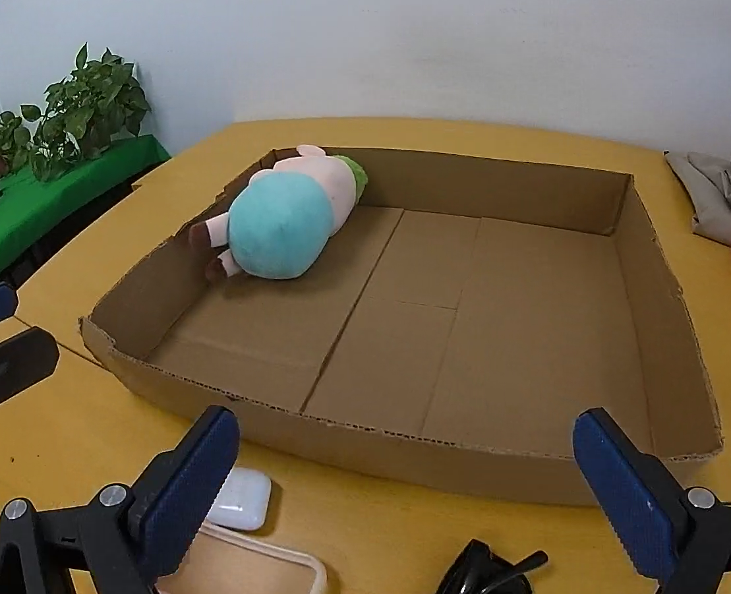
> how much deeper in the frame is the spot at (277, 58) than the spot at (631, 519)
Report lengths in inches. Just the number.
30.8
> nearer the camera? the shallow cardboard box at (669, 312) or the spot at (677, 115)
shallow cardboard box at (669, 312)
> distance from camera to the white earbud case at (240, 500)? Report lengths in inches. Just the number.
8.6
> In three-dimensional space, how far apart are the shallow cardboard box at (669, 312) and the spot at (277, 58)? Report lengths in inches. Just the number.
37.7
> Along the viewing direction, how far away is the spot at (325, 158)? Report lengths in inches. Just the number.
16.7
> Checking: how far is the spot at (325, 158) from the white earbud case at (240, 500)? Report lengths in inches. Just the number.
13.6
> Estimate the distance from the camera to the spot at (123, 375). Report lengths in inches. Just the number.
10.5
